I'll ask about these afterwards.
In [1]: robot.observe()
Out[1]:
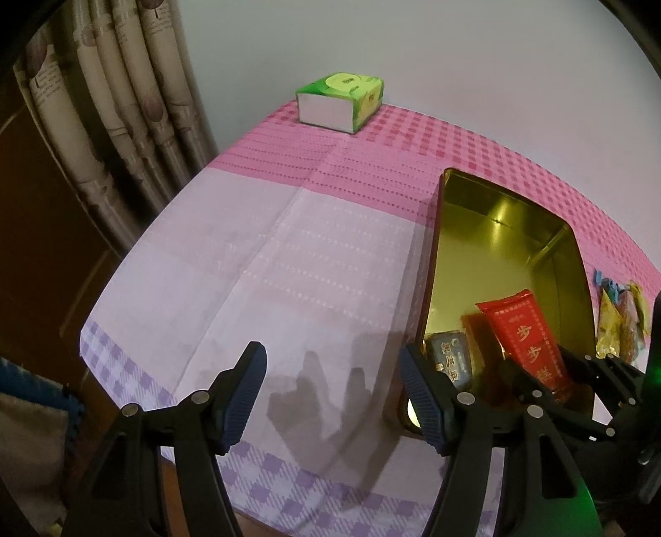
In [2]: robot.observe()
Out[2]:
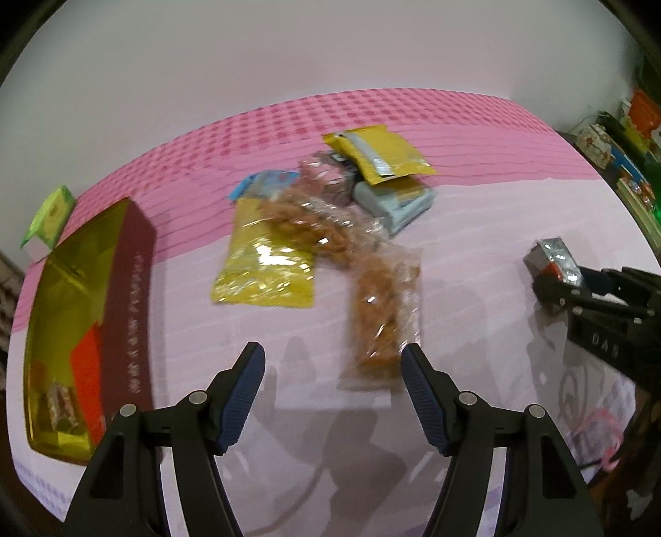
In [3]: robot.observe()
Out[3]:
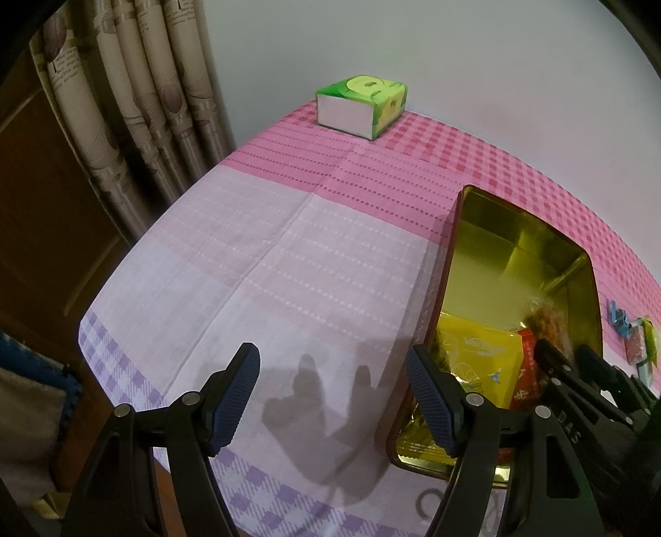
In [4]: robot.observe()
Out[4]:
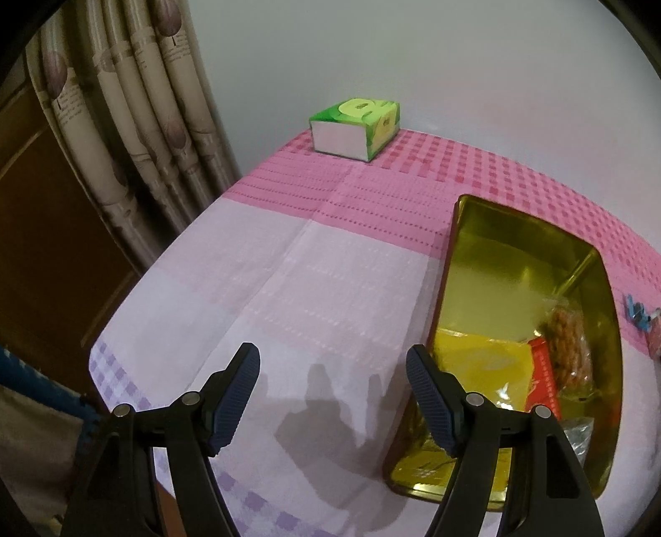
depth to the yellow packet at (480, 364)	123 millimeters
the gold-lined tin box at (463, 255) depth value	220 millimeters
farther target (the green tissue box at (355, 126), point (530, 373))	the green tissue box at (355, 126)
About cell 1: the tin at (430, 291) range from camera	154 millimeters
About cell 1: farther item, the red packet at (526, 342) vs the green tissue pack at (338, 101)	the green tissue pack
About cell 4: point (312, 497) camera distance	115 millimeters
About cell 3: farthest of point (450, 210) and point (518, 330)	point (450, 210)
